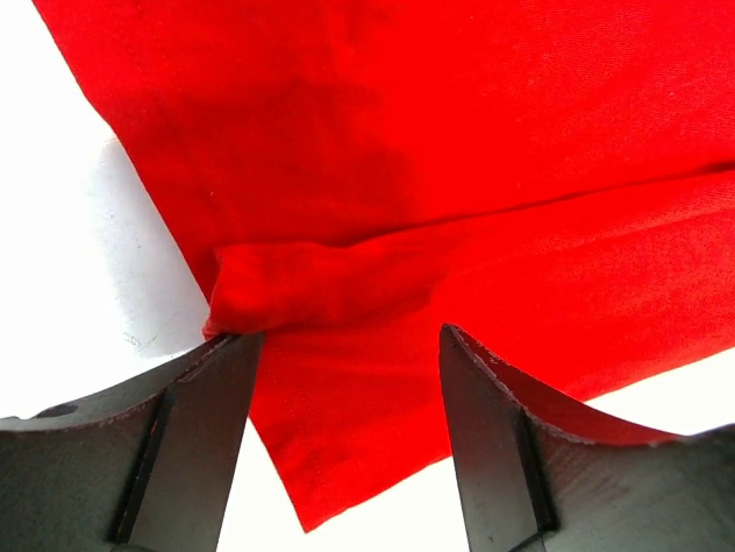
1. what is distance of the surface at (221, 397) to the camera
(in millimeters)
113 mm
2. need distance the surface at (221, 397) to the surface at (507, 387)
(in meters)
0.069 m
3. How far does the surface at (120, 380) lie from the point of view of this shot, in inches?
5.8 in
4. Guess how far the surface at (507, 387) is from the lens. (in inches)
3.6 in
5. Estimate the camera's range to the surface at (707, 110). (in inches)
6.8 in
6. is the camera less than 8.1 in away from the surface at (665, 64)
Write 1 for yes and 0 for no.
1
